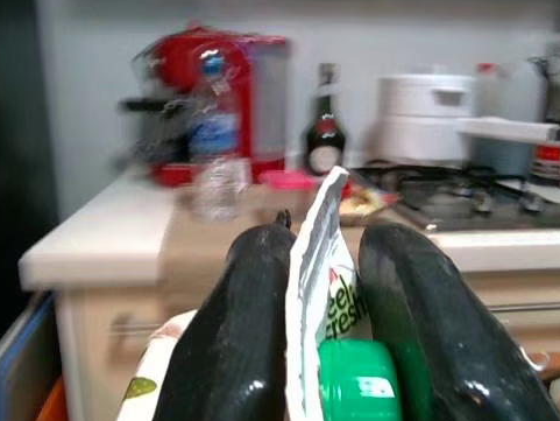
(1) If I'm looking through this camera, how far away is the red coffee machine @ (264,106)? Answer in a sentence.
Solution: The red coffee machine @ (264,106) appears at a camera distance of 84.2 cm.
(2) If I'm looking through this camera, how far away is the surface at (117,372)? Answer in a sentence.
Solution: The surface at (117,372) appears at a camera distance of 57.1 cm.
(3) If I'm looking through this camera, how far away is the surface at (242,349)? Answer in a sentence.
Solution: The surface at (242,349) appears at a camera distance of 6.0 cm.
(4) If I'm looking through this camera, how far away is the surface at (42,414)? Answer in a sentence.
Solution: The surface at (42,414) appears at a camera distance of 55.5 cm.
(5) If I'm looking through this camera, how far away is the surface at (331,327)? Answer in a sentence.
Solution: The surface at (331,327) appears at a camera distance of 9.2 cm.
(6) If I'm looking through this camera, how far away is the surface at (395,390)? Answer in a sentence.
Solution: The surface at (395,390) appears at a camera distance of 6.8 cm.
